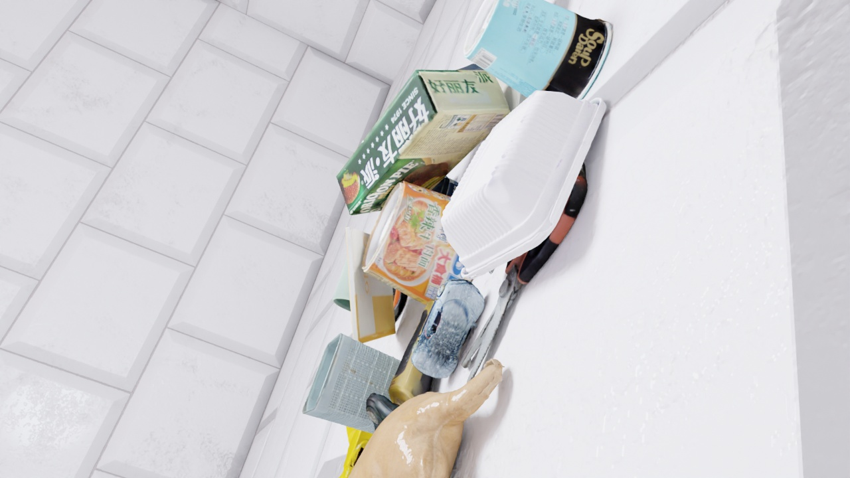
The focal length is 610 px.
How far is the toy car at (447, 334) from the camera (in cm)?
61.8
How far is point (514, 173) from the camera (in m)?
0.52
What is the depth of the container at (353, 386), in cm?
71.4
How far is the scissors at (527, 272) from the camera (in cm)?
56.1
